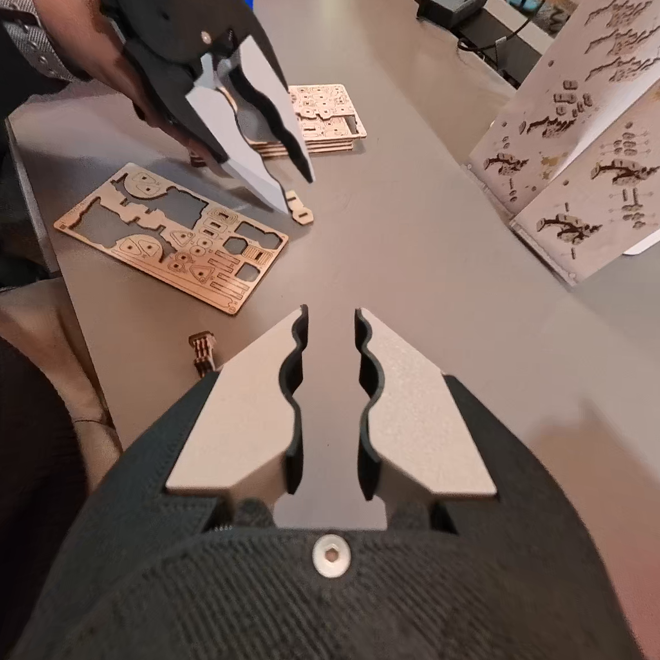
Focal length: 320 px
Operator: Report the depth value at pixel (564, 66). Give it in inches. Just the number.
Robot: 10.6
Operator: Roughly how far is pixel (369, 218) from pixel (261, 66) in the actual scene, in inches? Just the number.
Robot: 5.6
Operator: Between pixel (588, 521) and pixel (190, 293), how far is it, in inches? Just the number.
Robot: 13.0
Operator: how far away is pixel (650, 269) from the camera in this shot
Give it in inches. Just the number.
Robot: 12.9
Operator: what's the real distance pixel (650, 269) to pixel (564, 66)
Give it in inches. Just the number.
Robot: 8.5
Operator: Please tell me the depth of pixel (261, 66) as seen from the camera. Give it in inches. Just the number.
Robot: 9.0
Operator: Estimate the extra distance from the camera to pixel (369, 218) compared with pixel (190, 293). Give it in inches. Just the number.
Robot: 2.4
